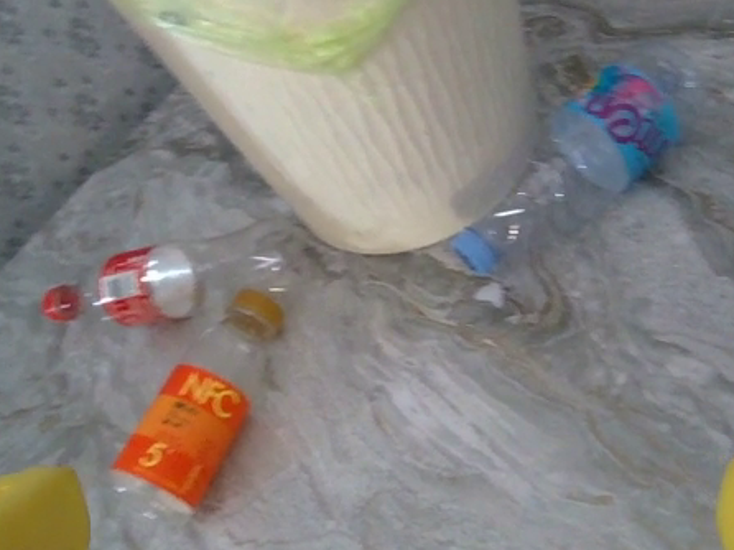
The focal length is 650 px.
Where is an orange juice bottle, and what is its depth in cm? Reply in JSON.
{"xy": [171, 456], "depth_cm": 38.2}
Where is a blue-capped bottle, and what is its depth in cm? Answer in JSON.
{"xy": [611, 134], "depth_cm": 40.7}
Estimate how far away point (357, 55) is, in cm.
32.8
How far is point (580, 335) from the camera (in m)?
0.40
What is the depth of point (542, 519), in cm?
34.0
